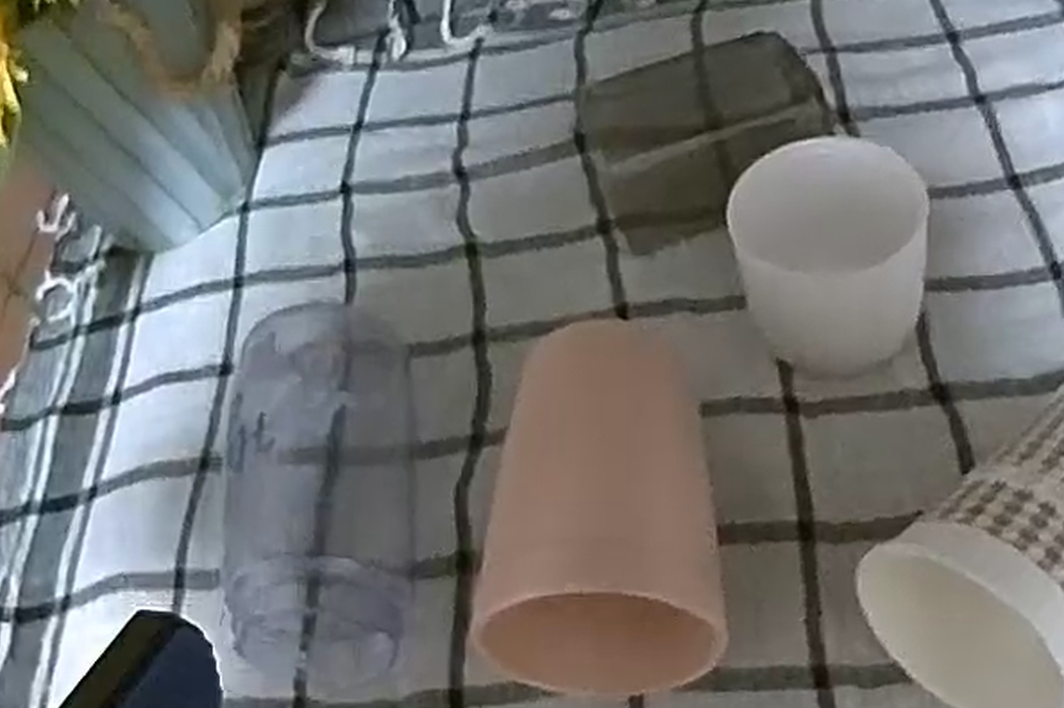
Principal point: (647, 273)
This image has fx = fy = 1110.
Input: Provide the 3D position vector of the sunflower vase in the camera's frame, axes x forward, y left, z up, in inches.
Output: (17.2, 9.7, 3.9)
